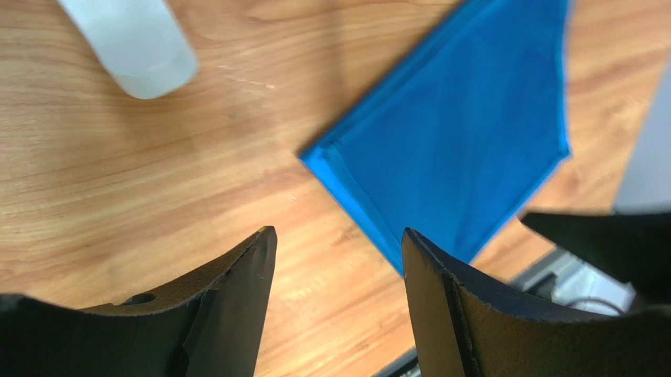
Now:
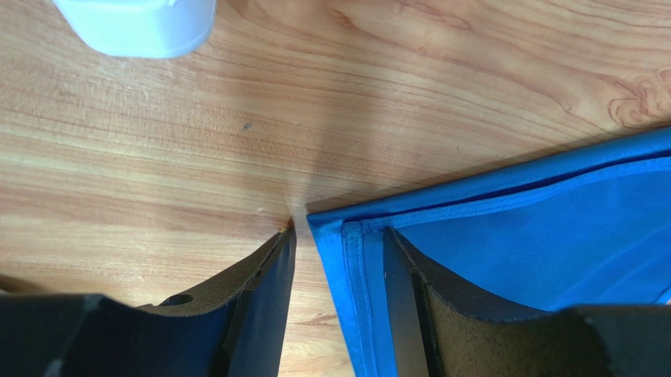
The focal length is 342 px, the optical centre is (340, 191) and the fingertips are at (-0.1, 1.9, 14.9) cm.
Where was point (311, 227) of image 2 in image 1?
[304, 163]
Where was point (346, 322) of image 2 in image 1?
[363, 222]
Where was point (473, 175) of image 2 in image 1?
[383, 76]
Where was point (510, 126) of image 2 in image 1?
[388, 32]
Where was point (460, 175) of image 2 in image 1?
[376, 80]
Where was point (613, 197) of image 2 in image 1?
[478, 44]
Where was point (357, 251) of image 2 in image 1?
[341, 164]
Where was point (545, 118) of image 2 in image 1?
[405, 16]
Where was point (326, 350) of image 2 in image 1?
[363, 257]
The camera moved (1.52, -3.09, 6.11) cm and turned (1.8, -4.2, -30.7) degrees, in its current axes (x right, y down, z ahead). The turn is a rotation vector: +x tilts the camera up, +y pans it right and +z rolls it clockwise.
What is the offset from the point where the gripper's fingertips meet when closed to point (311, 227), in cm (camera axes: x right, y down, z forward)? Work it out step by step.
Match in image 1: (304, 163)
Lens distortion: small
Without the rotation = (304, 163) rotated by (-1.8, 4.2, 30.7) degrees = (344, 166)
Shift in y = 166 - 227 = -61 px
Pixels from centre = 166 - 191 = -25 px
Depth = (focal length · move down - pixels from centre · move ahead) / shift = (342 · (-3.09) - (-25) · 6.11) / (-61) = (-1056.78 - (-152.75)) / (-61) = -904.03 / (-61) = 14.8 cm
Right of the camera = (x - centre x) · depth / focal length = (311 - 340) · 14.8 / 342 = -1.3 cm
Down from the camera = (y - centre y) · depth / focal length = (227 - 191) · 14.8 / 342 = 1.6 cm
Offset = (right, down, depth) - fingertips = (-1.3, 1.6, 14.8) - (-0.1, 1.9, 14.9) = (-1.2, -0.3, -0.1) cm
Between the fingers? yes
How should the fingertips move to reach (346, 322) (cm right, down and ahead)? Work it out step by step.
Match in image 1: (363, 222)
Lens distortion: small
Without the rotation = (363, 222) rotated by (-1.8, 4.2, 30.7) degrees = (365, 247)
Shift in y = 247 - 322 = -75 px
Pixels from centre = 247 - 191 = 56 px
Depth = (focal length · move down - pixels from centre · move ahead) / shift = (342 · (-3.09) - 56 · 6.11) / (-75) = (-1056.78 - 342.16) / (-75) = -1398.94 / (-75) = 18.7 cm
Right of the camera = (x - centre x) · depth / focal length = (346 - 340) · 18.7 / 342 = 0.3 cm
Down from the camera = (y - centre y) · depth / focal length = (322 - 191) · 18.7 / 342 = 7.2 cm
Offset = (right, down, depth) - fingertips = (0.3, 7.2, 18.7) - (-0.1, 1.9, 14.9) = (0.4, 5.3, 3.8) cm
Between the fingers? no
